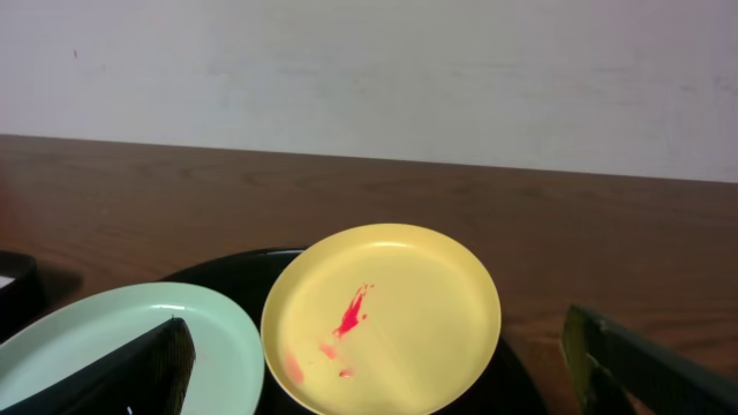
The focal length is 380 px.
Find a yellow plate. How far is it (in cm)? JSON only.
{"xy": [381, 318], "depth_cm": 30.1}
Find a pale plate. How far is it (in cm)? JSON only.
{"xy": [93, 326], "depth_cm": 29.0}
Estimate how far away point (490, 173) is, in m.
0.579
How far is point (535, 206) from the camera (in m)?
0.488
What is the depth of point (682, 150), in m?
0.543
